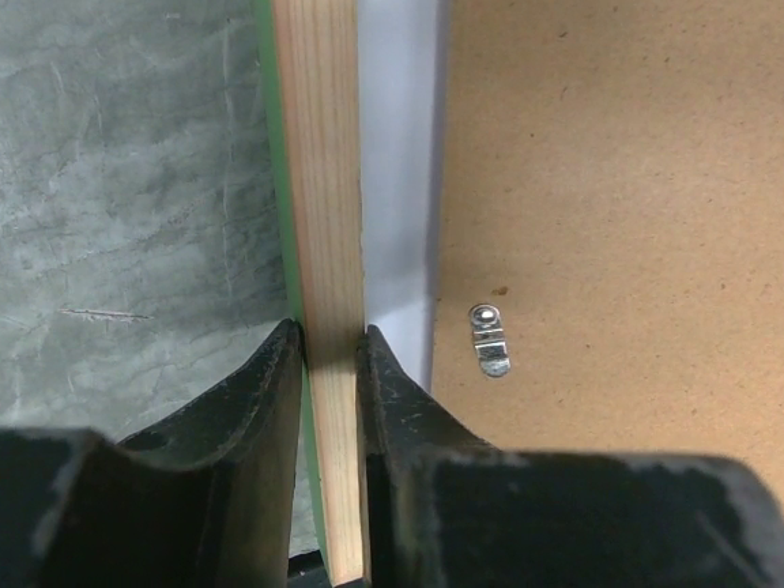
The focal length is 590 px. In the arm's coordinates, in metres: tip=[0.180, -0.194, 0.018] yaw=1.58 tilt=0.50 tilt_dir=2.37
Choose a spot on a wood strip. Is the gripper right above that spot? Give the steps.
Wood strip: pixel (312, 17)
Where the gripper would land: (332, 333)
Offset right in the image ≈ -0.004 m
Offset up in the image ≈ 0.076 m
Image right, in the arm's axes = (cos(yaw), sin(yaw)) = (cos(1.58), sin(1.58)) = (-0.009, 1.000)
Image up, in the arm's axes = (-sin(yaw), cos(yaw)) = (-1.000, -0.009)
Move = offset right × image right + offset up × image up = -0.004 × (-0.009, 1.000) + 0.076 × (-1.000, -0.009) = (-0.076, -0.005) m
Target = tip + move = (0.180, -0.194) + (-0.076, -0.005) = (0.104, -0.199) m
Distance to move = √((-0.076)² + (-0.005)²) = 0.076 m
Lined up (within 0.02 m)? 0.076 ≥ 0.02, so no
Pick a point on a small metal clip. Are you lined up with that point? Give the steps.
Small metal clip: pixel (483, 315)
Where the gripper would land: (332, 333)
Offset right in the image ≈ 0.054 m
Offset up in the image ≈ -0.014 m (as if seen from straight overhead; perspective puts the point's pixel above the landing spot)
Image right, in the arm's axes = (cos(yaw), sin(yaw)) = (cos(1.58), sin(1.58)) = (-0.009, 1.000)
Image up, in the arm's axes = (-sin(yaw), cos(yaw)) = (-1.000, -0.009)
Move = offset right × image right + offset up × image up = 0.054 × (-0.009, 1.000) + (-0.014) × (-1.000, -0.009) = (0.014, 0.054) m
Target = tip + move = (0.180, -0.194) + (0.014, 0.054) = (0.194, -0.140) m
Distance to move = √(0.014² + 0.054²) = 0.056 m
Lined up (within 0.02 m)? 0.056 ≥ 0.02, so no
